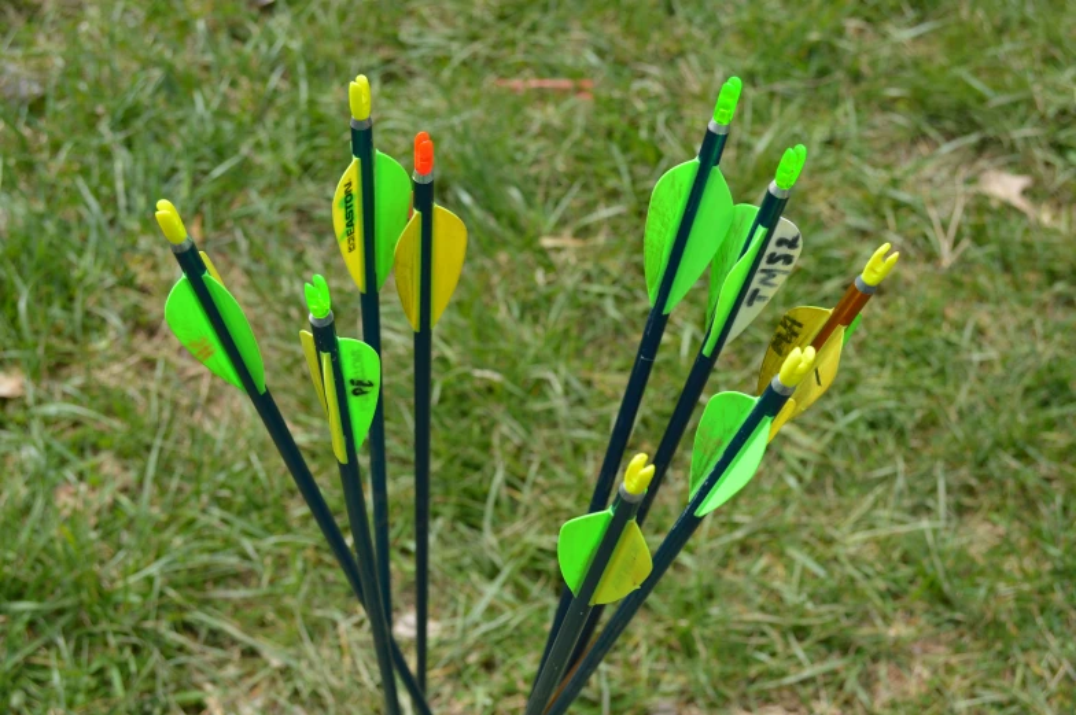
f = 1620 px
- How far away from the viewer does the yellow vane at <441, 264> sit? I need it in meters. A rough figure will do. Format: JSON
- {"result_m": 0.89}
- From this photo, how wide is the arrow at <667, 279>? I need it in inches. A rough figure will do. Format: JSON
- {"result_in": 1}
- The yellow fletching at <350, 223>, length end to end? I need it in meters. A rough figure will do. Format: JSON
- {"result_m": 0.07}
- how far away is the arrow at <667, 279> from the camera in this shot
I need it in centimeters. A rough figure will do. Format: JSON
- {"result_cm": 87}
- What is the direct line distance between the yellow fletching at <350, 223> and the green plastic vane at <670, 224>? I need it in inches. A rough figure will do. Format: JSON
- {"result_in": 7}
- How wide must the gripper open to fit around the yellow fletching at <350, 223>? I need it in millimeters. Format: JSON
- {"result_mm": 15}
